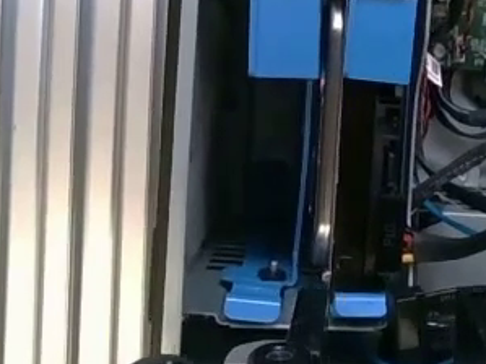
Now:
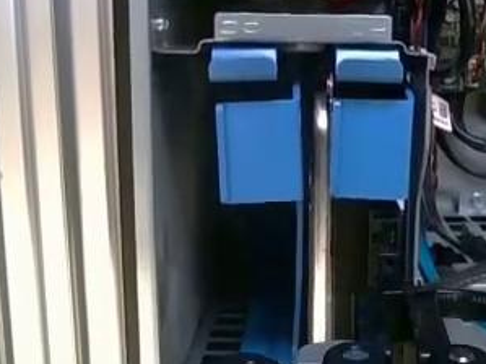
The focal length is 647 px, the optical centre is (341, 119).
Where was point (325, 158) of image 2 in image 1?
[339, 51]
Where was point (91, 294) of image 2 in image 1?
[92, 246]
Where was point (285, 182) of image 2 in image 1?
[304, 62]
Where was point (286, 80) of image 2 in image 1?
out of view
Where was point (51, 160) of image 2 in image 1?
[66, 113]
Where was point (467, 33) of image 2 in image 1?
out of view
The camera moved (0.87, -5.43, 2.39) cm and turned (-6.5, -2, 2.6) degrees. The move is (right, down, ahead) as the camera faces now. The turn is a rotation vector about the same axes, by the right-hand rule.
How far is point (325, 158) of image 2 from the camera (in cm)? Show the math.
Same point in image 1: (339, 51)
Lens distortion: small
With the camera's turn undone = (339, 51) rotated by (6.5, 2, -2.6) degrees = (357, -25)
Disparity in y = -25 - 158 = -183 px
Pixels from centre = -25 - 119 = -144 px
Depth = (focal length * move down - pixels from centre * move ahead) / disparity = (647 * (-5.43) - (-144) * 2.39) / (-183) = (-3513.21 - (-344.16)) / (-183) = -3169.05 / (-183) = 17.3 cm
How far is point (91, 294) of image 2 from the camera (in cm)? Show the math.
Same point in image 1: (92, 246)
Lens distortion: small
With the camera's turn undone = (92, 246) rotated by (6.5, 2, -2.6) degrees = (126, 180)
Disparity in y = 180 - 294 = -114 px
Pixels from centre = 180 - 119 = 61 px
Depth = (focal length * move down - pixels from centre * move ahead) / disparity = (647 * (-5.43) - 61 * 2.39) / (-114) = (-3513.21 - 145.79) / (-114) = -3659 / (-114) = 32.1 cm
